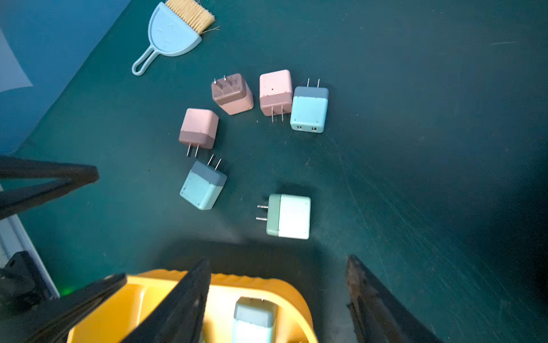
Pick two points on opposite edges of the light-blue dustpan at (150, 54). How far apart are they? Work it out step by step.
Actual size ~ 12.0 cm
Opposite edges: (134, 74), (182, 19)
Size in the image = sqrt((182 - 134)**2 + (74 - 19)**2) = 73 px
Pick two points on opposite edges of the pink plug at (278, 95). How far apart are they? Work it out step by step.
Actual size ~ 4.0 cm
Opposite edges: (259, 96), (292, 95)
Size in the image = sqrt((292 - 259)**2 + (96 - 95)**2) = 33 px
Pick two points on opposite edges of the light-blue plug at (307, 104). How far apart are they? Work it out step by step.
Actual size ~ 4.0 cm
Opposite edges: (292, 103), (327, 107)
Size in the image = sqrt((327 - 292)**2 + (107 - 103)**2) = 35 px
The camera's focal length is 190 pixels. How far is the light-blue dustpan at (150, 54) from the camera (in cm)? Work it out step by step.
Distance from the camera = focal length * actual size / size in the image = 190 * 12.0 / 73 = 31.2 cm
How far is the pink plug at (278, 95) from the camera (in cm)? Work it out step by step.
Distance from the camera = focal length * actual size / size in the image = 190 * 4.0 / 33 = 23.0 cm
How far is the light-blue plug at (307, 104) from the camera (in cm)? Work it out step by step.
Distance from the camera = focal length * actual size / size in the image = 190 * 4.0 / 35 = 21.7 cm
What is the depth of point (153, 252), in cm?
25.8
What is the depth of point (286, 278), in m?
0.217
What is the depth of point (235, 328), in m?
0.190
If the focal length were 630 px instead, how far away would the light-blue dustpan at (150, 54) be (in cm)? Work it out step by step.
Distance from the camera = focal length * actual size / size in the image = 630 * 12.0 / 73 = 103.6 cm
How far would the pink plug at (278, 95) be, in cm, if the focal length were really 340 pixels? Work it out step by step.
Distance from the camera = focal length * actual size / size in the image = 340 * 4.0 / 33 = 41.2 cm
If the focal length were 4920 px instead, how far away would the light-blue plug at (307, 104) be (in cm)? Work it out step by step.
Distance from the camera = focal length * actual size / size in the image = 4920 * 4.0 / 35 = 562.3 cm
